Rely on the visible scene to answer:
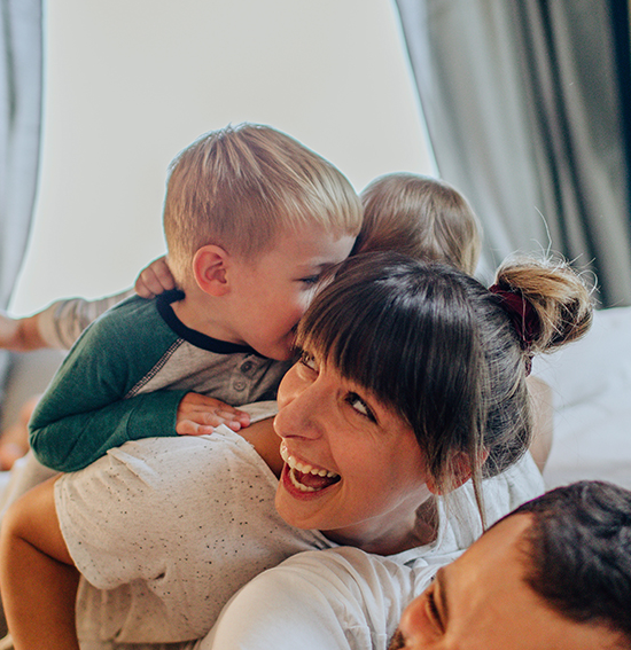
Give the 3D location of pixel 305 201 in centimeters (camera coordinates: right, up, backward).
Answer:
(-1, 15, -100)

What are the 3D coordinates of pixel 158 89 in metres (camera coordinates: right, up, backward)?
(-0.51, 0.77, -2.75)

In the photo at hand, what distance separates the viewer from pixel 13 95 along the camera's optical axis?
2539mm

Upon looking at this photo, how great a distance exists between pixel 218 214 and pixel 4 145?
174 cm

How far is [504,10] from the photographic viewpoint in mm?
2824

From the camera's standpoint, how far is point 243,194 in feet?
3.33

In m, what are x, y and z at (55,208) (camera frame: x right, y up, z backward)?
(-0.83, 0.37, -2.68)

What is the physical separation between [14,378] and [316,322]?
181 centimetres

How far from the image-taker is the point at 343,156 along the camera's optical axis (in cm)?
287

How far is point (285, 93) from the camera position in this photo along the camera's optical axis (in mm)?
2823

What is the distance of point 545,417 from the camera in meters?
1.17

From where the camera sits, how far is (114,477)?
37.3 inches

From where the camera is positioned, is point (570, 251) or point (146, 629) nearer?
point (146, 629)

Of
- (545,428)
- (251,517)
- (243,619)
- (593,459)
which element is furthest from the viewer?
(593,459)

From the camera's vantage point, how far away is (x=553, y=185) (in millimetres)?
2883

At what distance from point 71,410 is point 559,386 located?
124 centimetres

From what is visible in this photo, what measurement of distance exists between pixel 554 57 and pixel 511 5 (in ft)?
0.76

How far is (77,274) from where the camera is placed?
268 cm

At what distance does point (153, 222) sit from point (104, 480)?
1.88m

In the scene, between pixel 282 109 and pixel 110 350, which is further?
pixel 282 109

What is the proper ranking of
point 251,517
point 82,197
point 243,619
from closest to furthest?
1. point 243,619
2. point 251,517
3. point 82,197

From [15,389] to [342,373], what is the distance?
5.94 ft

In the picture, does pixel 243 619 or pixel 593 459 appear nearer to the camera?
pixel 243 619
